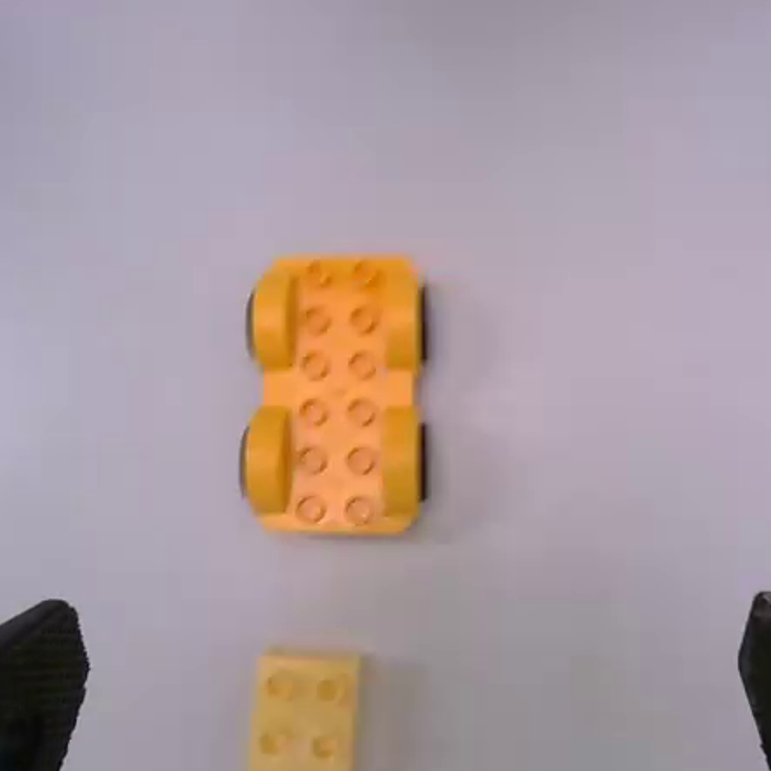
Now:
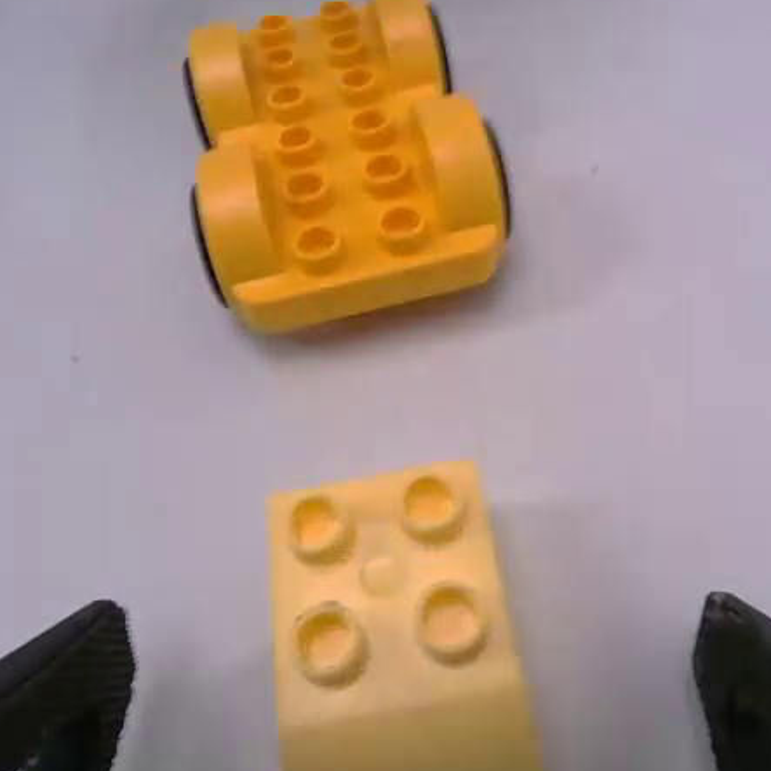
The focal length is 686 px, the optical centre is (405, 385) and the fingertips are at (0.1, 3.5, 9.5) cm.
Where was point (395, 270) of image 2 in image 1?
[351, 530]
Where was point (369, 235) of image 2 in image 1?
[340, 506]
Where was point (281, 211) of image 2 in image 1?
[292, 467]
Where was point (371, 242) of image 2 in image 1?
[341, 511]
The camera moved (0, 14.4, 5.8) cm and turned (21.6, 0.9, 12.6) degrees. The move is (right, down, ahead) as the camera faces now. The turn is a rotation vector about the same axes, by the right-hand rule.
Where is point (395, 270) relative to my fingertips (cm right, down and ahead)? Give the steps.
Match in image 1: (351, 530)
Lens distortion: small
Without the rotation = (351, 530) rotated by (-21.6, -0.9, -12.6) degrees = (400, 850)
Shift in y = 850 - 270 = 580 px
Pixels from centre = 850 - 385 = 465 px
Depth = (focal length * move down - pixels from centre * move ahead) / shift = (686 * 14.4 - 465 * 5.8) / 580 = (9878.4 - 2697) / 580 = 7181.4 / 580 = 12.4 cm
Right of the camera = (x - centre x) * depth / focal length = (395 - 405) * 12.4 / 686 = -0.2 cm
Down from the camera = (y - centre y) * depth / focal length = (270 - 385) * 12.4 / 686 = -2.1 cm
From the fingertips = (right, down, depth) - fingertips = (-0.2, -2.1, 12.4) - (0.1, 3.5, 9.5) = (-0.3, -5.6, 2.9) cm
Is that point where the fingertips would close? no
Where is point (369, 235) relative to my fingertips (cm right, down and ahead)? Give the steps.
Match in image 1: (340, 506)
Lens distortion: small
Without the rotation = (340, 506) rotated by (-21.6, -0.9, -12.6) degrees = (382, 821)
Shift in y = 821 - 235 = 586 px
Pixels from centre = 821 - 385 = 436 px
Depth = (focal length * move down - pixels from centre * move ahead) / shift = (686 * 14.4 - 436 * 5.8) / 586 = (9878.4 - 2528.8) / 586 = 7349.6 / 586 = 12.5 cm
Right of the camera = (x - centre x) * depth / focal length = (369 - 405) * 12.5 / 686 = -0.7 cm
Down from the camera = (y - centre y) * depth / focal length = (235 - 385) * 12.5 / 686 = -2.7 cm
From the fingertips = (right, down, depth) - fingertips = (-0.7, -2.7, 12.5) - (0.1, 3.5, 9.5) = (-0.8, -6.2, 3.0) cm
Is that point where the fingertips would close? no
